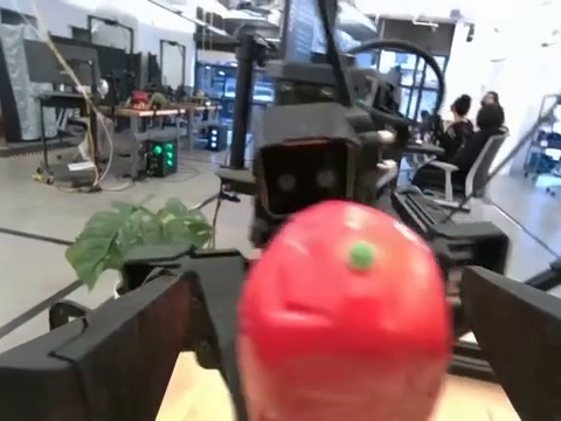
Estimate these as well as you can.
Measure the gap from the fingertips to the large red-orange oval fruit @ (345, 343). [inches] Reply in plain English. The separation between the fingertips and the large red-orange oval fruit @ (345, 343) measures 1.4 in.
